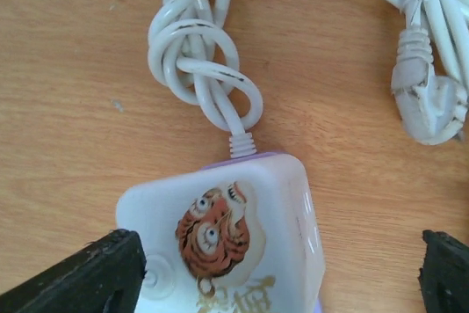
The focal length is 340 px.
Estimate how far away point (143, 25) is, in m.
0.20
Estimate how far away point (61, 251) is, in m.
0.20
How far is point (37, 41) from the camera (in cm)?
20.8
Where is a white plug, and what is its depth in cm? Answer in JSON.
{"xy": [431, 100], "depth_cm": 16.1}
